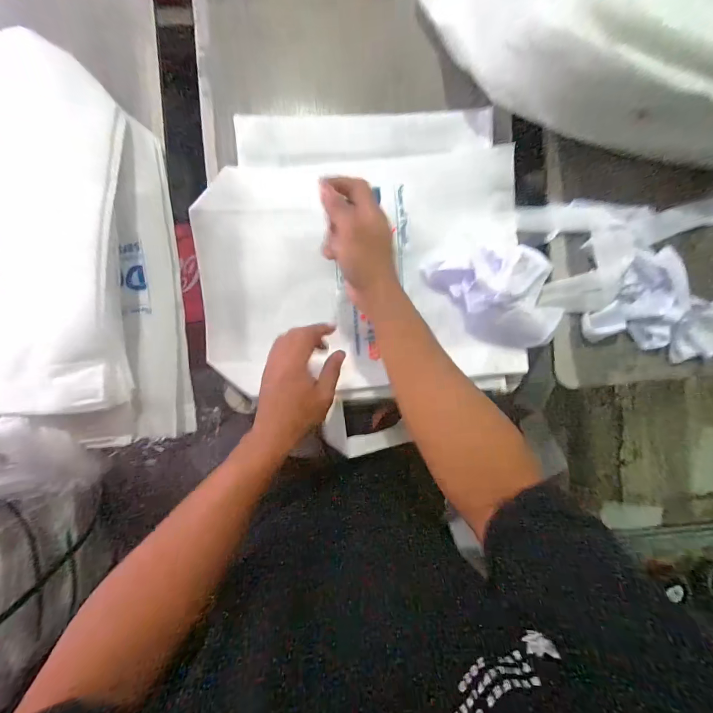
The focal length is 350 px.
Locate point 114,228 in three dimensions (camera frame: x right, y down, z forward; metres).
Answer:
(-0.303, -0.161, 0.437)

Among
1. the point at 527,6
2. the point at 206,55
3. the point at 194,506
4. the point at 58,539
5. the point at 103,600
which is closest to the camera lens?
the point at 103,600

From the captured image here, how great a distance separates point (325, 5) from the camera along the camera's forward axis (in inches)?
18.44

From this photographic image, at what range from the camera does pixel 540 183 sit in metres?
0.476

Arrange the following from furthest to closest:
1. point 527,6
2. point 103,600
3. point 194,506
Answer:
point 527,6
point 194,506
point 103,600

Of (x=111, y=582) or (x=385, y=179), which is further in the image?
(x=385, y=179)

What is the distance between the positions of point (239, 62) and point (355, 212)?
33.4 centimetres

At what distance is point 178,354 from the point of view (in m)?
0.444

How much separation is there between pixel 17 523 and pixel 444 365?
1085 mm

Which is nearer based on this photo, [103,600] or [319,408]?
[103,600]

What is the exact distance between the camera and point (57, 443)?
0.418 m

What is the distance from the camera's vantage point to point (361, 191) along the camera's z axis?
0.327 m

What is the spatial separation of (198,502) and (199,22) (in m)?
0.576

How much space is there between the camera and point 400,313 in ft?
1.058

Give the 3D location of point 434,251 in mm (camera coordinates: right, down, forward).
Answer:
(100, -135, 449)

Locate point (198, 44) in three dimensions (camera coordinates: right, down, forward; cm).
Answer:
(-20.2, -40.0, 44.7)

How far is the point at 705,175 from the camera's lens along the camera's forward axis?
48.4 cm

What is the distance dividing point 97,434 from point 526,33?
691mm

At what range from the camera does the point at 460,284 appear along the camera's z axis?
449 mm

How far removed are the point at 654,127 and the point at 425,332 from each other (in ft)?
1.534

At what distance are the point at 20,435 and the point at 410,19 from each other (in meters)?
0.700

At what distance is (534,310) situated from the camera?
0.439m

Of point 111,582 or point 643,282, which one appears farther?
point 643,282
